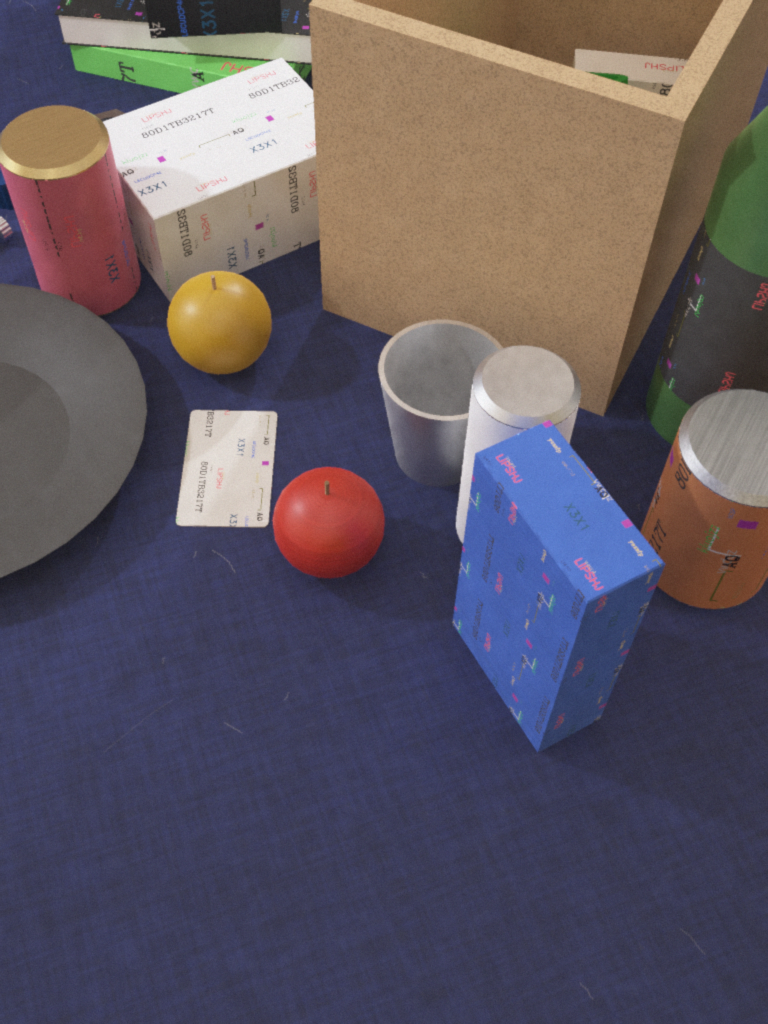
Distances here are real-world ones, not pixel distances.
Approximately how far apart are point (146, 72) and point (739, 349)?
1.723 ft

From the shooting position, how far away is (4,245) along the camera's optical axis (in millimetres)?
789

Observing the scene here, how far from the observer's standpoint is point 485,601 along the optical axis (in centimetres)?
56.3

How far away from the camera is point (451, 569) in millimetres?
648

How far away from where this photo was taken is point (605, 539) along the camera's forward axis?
1.546 feet

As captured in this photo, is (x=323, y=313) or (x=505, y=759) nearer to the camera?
(x=505, y=759)

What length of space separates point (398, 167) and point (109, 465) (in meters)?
0.238

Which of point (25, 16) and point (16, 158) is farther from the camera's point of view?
point (25, 16)

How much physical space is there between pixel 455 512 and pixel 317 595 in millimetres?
98

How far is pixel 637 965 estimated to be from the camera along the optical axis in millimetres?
529

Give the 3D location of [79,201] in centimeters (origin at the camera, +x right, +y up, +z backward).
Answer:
(-18.0, 18.4, -67.1)

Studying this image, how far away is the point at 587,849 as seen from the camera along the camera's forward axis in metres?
0.559

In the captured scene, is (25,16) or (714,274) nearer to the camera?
(714,274)

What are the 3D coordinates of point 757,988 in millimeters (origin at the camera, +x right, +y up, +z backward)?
(173, -221, -524)

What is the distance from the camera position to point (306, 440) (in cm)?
69.8

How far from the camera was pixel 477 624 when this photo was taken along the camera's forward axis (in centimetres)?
58.9

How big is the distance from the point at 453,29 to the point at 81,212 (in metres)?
0.272

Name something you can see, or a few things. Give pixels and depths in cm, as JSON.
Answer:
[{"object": "can", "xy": [714, 503], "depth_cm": 55.6}, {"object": "cup", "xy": [434, 387], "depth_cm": 68.4}]
